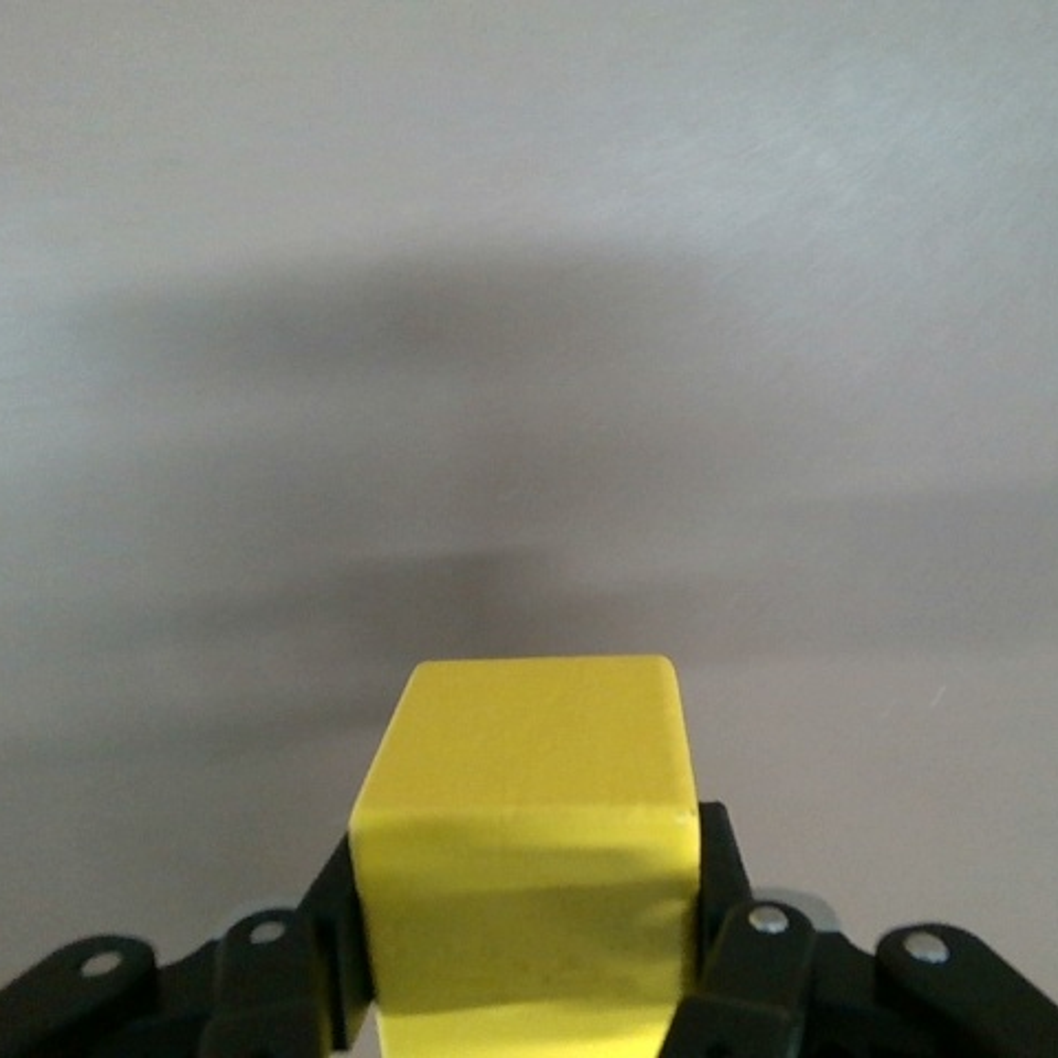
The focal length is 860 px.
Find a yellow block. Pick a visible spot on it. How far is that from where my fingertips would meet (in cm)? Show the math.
Where the fingertips would meet: pixel (542, 843), depth ~ 16.4 cm
Yellow block: pixel (527, 832), depth ~ 11.7 cm
Forward = object depth - fingertip depth = 11.7 - 16.4 = -4.7 cm
Right of the fingertips ~ 0.1 cm
Down from the fingertips ~ -1.9 cm
Straight-line distance = sqrt(forward**2 + right**2 + down**2) = sqrt((-4.7)**2 + 0.1**2 + (-1.9)**2) = 5.1 cm
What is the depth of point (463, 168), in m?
0.23
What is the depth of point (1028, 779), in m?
0.28
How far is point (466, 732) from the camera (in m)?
0.14
